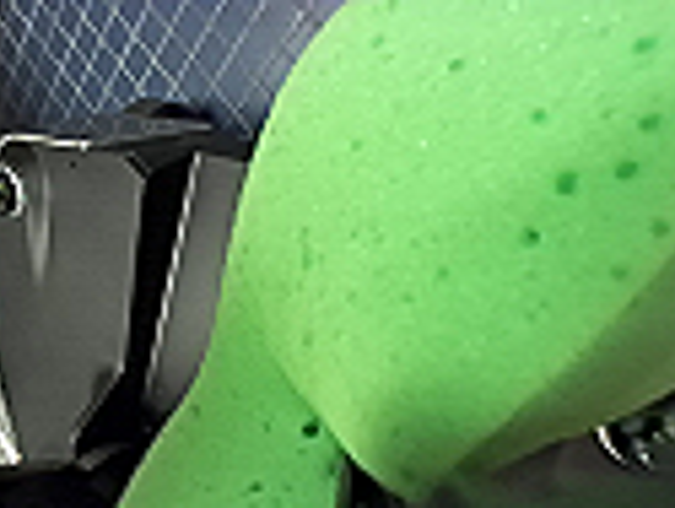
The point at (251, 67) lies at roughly 0.61 metres from the camera.
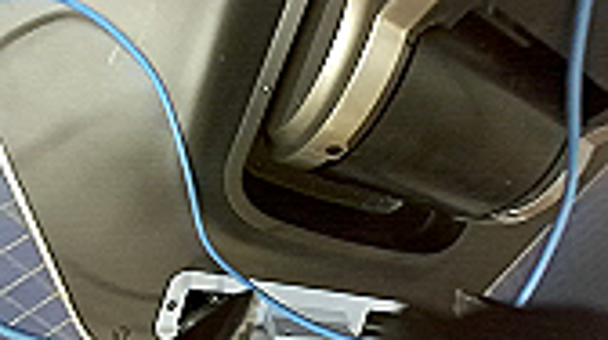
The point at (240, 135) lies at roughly 0.19 metres from the camera.
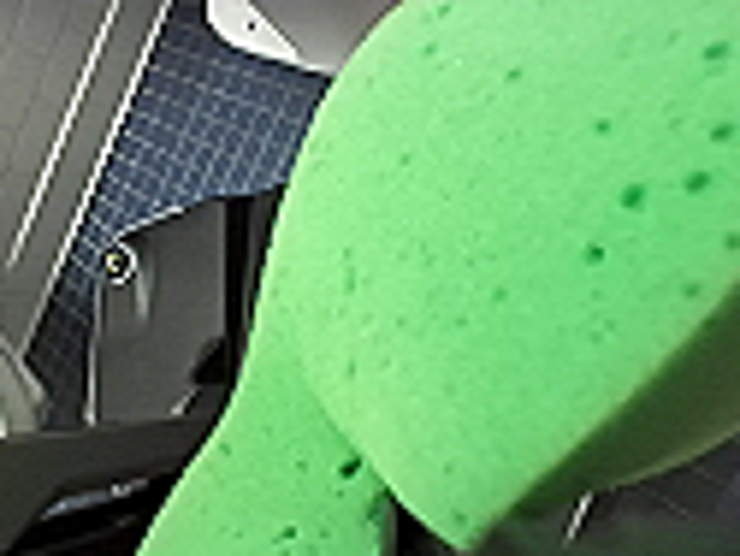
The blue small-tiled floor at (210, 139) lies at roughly 1.04 metres from the camera.
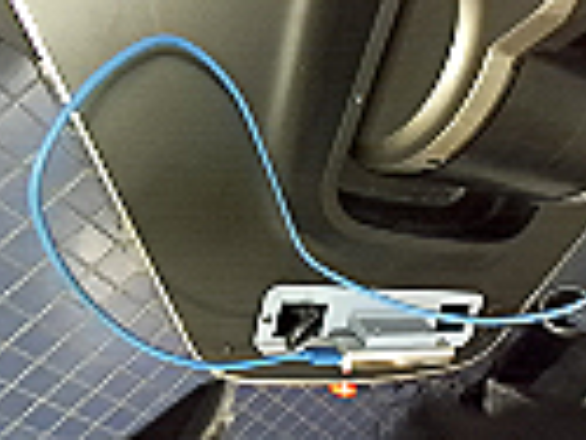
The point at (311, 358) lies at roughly 0.29 metres from the camera.
